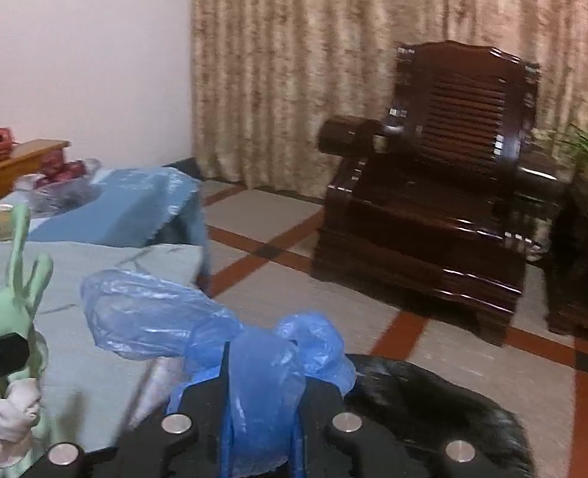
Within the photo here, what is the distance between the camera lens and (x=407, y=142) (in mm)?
1636

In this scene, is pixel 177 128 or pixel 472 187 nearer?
pixel 472 187

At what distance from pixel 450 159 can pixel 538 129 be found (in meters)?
0.46

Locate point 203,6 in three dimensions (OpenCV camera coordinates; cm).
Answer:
(-60.7, -169.5, 225.3)

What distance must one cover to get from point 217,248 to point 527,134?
59.73 inches

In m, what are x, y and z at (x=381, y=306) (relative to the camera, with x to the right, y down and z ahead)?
(0.324, 0.244, 1.320)

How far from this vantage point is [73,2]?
5.041 ft

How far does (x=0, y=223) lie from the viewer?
650mm

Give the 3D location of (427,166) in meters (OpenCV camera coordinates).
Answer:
(0.620, -0.337, 1.627)

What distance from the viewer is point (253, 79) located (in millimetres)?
2252

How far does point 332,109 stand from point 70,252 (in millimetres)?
1808

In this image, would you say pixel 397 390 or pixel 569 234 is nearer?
pixel 397 390

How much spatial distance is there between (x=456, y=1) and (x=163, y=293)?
1941mm

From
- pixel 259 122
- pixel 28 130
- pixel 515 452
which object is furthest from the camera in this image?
pixel 259 122

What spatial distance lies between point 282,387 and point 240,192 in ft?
7.95

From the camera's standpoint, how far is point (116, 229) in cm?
76.8

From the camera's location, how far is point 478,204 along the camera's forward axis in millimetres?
1334

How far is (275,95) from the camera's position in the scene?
2.23 metres

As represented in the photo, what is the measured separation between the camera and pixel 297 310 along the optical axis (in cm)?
130.1

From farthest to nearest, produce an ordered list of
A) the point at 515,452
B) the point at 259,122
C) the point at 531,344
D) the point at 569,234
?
the point at 259,122 → the point at 569,234 → the point at 531,344 → the point at 515,452

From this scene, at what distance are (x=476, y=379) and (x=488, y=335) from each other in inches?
8.19

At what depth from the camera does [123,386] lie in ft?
1.03

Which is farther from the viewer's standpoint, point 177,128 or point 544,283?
point 177,128
